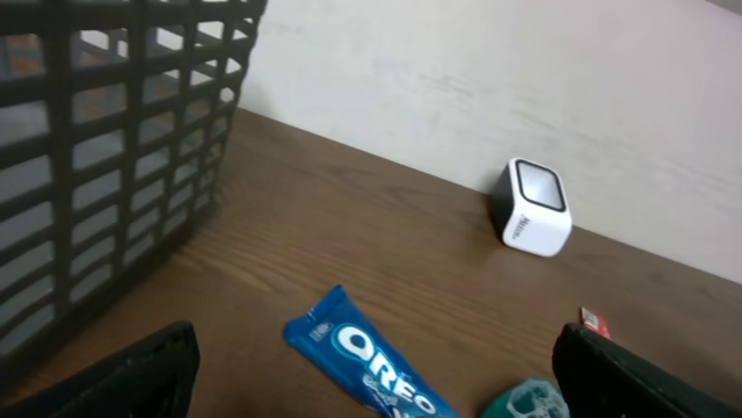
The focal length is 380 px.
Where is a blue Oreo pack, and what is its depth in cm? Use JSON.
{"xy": [333, 336], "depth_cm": 27.2}
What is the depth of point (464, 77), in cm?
54.8
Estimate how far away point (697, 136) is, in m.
0.560
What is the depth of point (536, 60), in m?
0.529
